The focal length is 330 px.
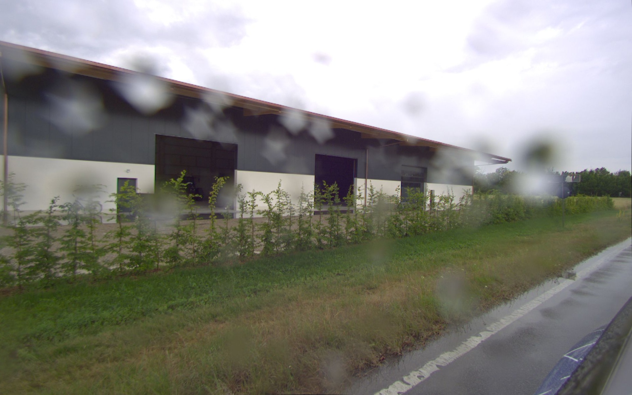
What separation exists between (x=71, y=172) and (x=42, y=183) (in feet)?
4.66

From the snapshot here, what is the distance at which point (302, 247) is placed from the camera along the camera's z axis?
8.91m

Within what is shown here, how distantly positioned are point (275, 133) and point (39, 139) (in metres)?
15.4

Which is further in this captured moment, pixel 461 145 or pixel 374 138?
pixel 461 145

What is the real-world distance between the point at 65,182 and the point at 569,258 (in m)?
22.7

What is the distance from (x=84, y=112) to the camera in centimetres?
1896

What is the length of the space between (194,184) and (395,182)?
24.6m

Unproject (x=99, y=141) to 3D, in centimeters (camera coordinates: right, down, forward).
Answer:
(-1265, -299, 1943)

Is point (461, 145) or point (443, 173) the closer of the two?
point (461, 145)

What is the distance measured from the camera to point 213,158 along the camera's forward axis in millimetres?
46633

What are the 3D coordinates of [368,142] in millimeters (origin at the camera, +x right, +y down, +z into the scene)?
(6094, -5375, 35301)

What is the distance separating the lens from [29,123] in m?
17.4

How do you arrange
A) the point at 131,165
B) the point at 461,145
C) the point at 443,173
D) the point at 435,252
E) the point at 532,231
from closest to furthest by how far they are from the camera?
the point at 435,252 → the point at 532,231 → the point at 131,165 → the point at 461,145 → the point at 443,173

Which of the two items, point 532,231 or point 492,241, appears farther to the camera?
point 532,231

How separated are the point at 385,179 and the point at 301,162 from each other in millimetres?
12418

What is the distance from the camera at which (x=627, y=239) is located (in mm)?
11891

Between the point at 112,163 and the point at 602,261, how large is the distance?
2278 centimetres

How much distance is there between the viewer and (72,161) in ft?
61.1

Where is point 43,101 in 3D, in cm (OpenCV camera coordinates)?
(-1457, -484, 1775)

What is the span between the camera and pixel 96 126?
1932cm

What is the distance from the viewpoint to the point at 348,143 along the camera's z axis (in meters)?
33.4

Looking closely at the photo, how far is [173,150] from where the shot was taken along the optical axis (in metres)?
43.3

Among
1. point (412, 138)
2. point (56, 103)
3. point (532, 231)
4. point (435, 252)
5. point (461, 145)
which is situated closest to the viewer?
point (435, 252)
